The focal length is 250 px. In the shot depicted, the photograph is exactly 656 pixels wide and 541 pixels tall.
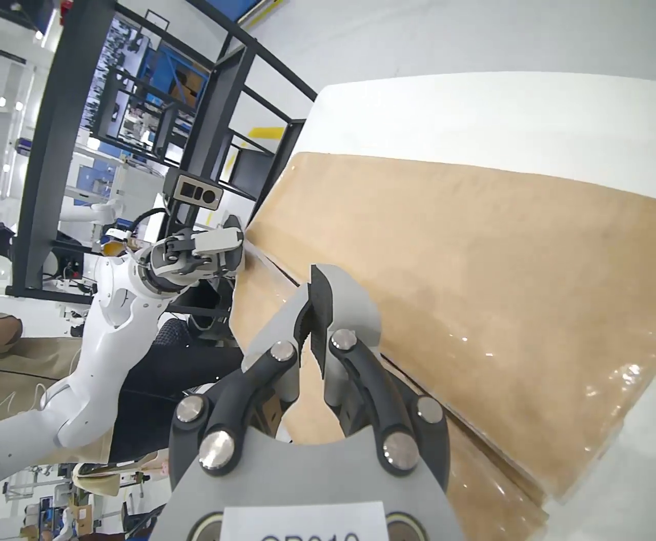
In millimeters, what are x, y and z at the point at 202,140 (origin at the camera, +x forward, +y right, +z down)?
(756, -386, -393)

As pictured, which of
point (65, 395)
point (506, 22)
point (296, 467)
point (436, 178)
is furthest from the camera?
point (506, 22)

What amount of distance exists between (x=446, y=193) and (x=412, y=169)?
3.5cm

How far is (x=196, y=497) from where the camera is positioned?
0.047 m

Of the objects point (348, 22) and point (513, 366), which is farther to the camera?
point (348, 22)

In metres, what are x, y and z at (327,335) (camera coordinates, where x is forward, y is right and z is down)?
(0.092, 0.001, 0.026)

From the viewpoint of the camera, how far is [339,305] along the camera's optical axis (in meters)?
0.097

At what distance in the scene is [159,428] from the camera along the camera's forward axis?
2.220 feet

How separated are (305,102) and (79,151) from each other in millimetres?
2805

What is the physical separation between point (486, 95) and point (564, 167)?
0.144m

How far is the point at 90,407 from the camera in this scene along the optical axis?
1.257 feet

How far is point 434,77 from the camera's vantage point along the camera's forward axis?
0.366 meters

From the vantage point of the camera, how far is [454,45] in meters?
1.045

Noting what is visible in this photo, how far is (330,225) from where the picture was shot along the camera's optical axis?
21.9 cm

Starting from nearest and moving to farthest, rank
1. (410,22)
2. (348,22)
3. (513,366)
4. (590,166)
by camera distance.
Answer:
(513,366) < (590,166) < (410,22) < (348,22)

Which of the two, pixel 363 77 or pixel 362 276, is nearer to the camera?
pixel 362 276

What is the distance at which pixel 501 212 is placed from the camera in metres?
0.125

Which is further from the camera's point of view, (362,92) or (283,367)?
(362,92)

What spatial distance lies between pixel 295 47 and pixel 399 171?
2655mm

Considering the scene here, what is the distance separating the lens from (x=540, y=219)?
0.113m

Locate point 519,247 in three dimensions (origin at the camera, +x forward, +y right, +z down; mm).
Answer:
(116, 93, -9)

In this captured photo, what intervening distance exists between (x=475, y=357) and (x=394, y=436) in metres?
0.083

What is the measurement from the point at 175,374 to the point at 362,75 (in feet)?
5.729
